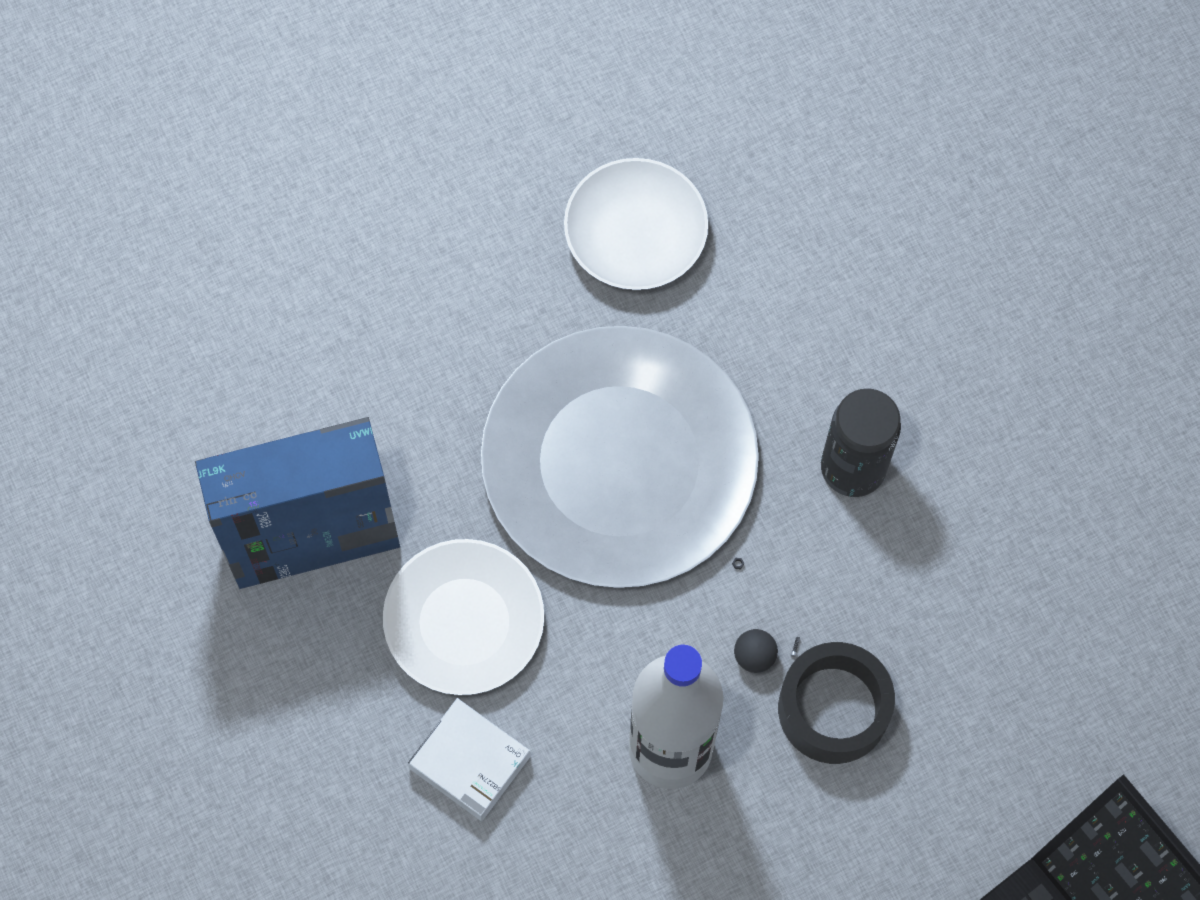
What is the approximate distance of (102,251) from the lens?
2.44m

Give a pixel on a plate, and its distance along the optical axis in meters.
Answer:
(463,616), 2.318 meters

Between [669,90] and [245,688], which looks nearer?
[245,688]

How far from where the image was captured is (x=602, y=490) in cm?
235.9

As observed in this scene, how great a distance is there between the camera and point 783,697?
224.9 cm

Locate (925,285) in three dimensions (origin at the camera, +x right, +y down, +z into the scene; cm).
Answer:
(31.4, -15.9, 243.5)

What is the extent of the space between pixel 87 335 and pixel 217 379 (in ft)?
0.44

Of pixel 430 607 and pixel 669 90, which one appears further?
pixel 669 90

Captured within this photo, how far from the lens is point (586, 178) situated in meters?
2.43

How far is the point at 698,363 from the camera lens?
2387 mm

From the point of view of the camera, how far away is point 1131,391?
240.0cm

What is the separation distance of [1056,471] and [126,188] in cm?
93.9

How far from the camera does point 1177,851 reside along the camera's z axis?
2.06 meters

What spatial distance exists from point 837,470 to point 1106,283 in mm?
350

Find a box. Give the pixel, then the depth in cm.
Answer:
[469, 759], 224.9 cm

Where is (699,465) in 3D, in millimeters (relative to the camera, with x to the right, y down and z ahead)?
(93, 15, 2368)

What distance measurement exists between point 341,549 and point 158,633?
0.19 m

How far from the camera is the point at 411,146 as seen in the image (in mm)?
2482
